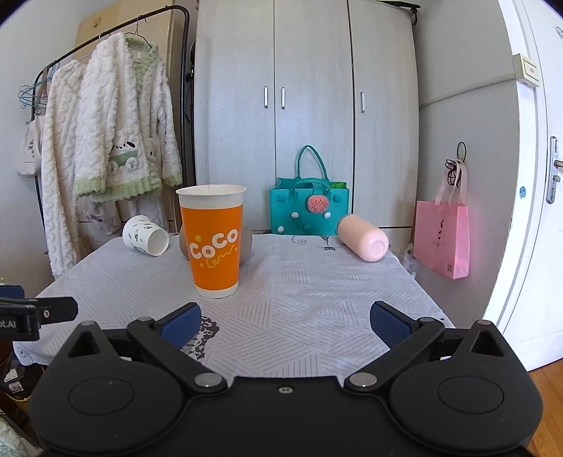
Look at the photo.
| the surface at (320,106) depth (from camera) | 1021 mm |
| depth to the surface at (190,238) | 296 mm |
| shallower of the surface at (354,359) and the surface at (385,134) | The surface at (354,359) |
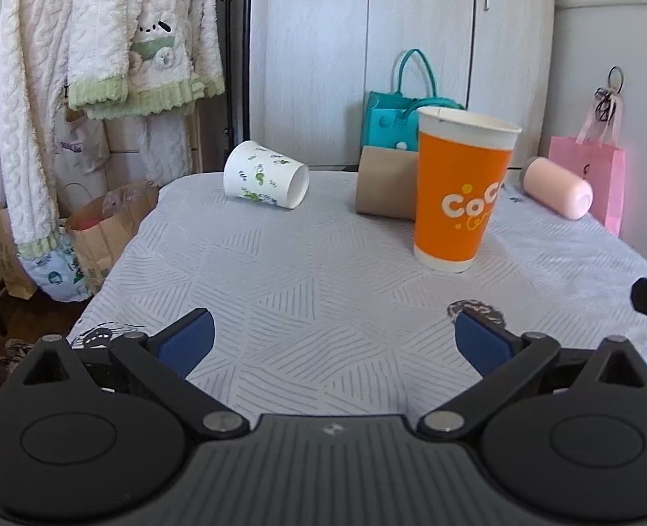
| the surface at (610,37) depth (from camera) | 729 mm |
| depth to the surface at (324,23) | 909 mm |
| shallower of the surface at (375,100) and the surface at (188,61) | The surface at (188,61) |
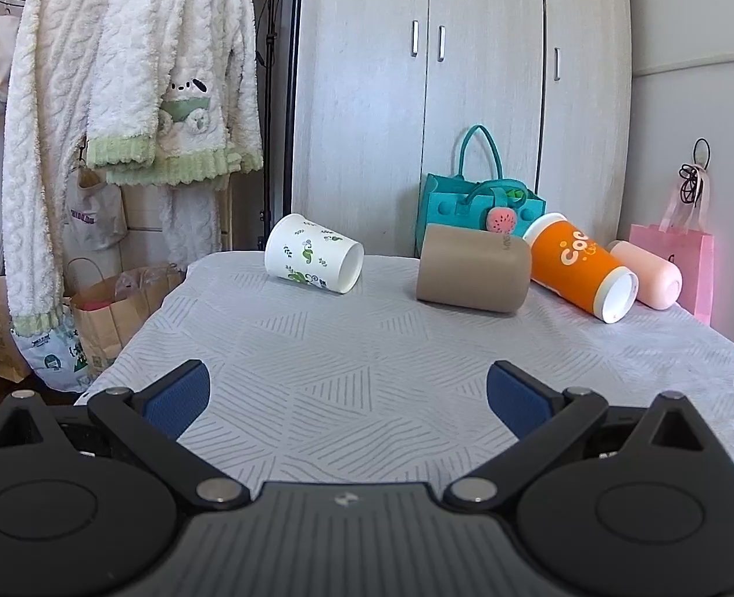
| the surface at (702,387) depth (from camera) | 282 mm |
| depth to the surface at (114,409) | 81 mm |
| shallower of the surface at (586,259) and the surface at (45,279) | The surface at (586,259) |
